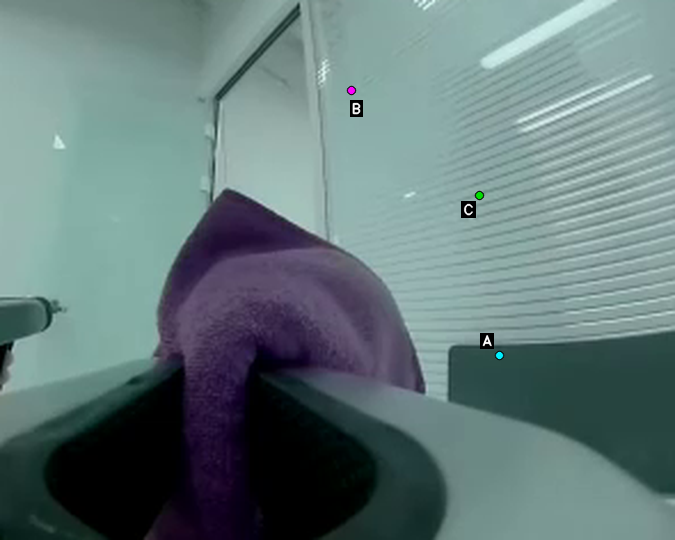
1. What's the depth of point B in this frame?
1041 mm
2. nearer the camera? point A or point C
point A
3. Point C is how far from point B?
559 mm
